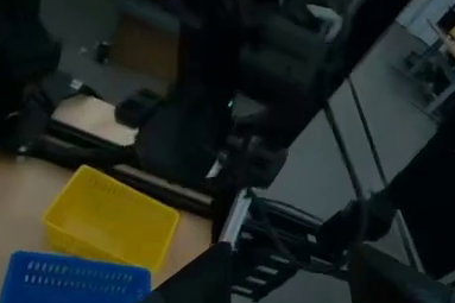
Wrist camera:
[request] Forward gap along the gripper's axis between gripper tips and the blue basket at x=68, y=292 in cm?
[reply] Around 30.2 centimetres to go.
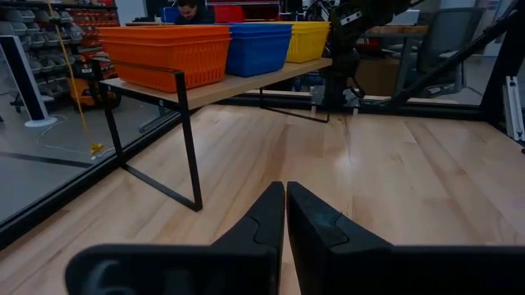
[request] Forward gap along the gripper's axis between gripper tips and the orange basket at x=186, y=48 in cm?
[reply] Around 23.3 centimetres to go.
